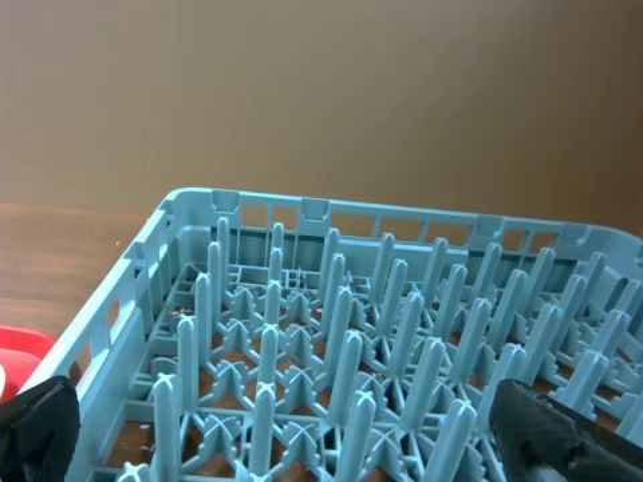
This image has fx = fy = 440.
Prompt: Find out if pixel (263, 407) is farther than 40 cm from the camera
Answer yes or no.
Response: no

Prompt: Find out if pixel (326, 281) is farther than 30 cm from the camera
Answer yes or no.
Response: yes

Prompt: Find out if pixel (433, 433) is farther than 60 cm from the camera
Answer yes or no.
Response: no

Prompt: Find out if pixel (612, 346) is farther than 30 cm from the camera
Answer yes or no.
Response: yes

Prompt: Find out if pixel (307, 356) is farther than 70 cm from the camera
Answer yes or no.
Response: no

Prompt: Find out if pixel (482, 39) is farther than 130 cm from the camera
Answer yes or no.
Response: no

